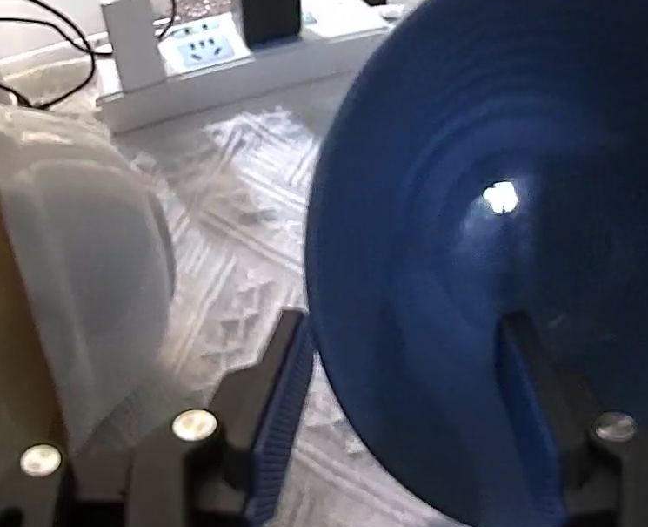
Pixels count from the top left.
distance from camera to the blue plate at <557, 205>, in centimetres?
About 16.9 centimetres
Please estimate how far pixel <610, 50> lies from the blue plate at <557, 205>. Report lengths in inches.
About 2.2 inches
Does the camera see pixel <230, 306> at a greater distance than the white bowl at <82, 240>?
Yes
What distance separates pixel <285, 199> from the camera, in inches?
About 10.1 inches
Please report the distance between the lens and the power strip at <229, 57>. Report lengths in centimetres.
About 29.4 centimetres
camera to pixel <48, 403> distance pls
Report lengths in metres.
About 0.136 metres
